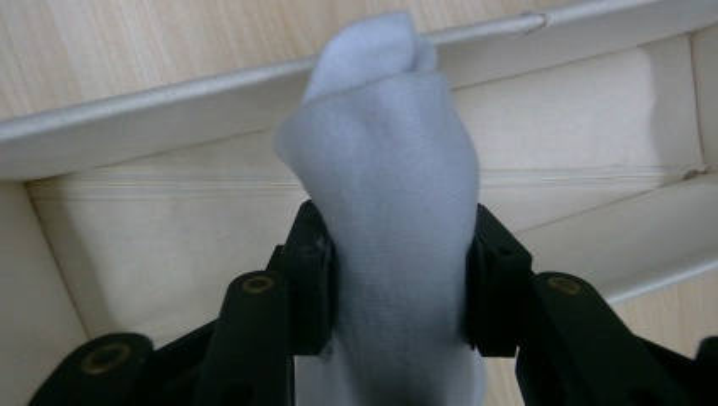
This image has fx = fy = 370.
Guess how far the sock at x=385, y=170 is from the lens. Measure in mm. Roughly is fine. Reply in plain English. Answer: Roughly 76 millimeters from the viewpoint.
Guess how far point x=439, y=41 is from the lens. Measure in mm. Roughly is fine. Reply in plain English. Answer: Roughly 97 millimeters from the viewpoint.
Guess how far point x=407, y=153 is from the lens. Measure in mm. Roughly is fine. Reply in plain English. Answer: Roughly 76 millimeters from the viewpoint.
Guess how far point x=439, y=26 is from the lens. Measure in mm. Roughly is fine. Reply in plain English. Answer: Roughly 214 millimeters from the viewpoint.
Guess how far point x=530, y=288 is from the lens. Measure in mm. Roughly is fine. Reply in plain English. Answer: Roughly 72 millimeters from the viewpoint.
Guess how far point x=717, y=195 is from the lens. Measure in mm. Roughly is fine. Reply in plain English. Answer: Roughly 206 millimeters from the viewpoint.
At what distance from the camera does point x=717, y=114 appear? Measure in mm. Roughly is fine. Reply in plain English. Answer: It's about 234 millimeters away.
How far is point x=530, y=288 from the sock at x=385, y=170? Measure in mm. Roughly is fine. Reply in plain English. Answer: My estimate is 37 millimeters.
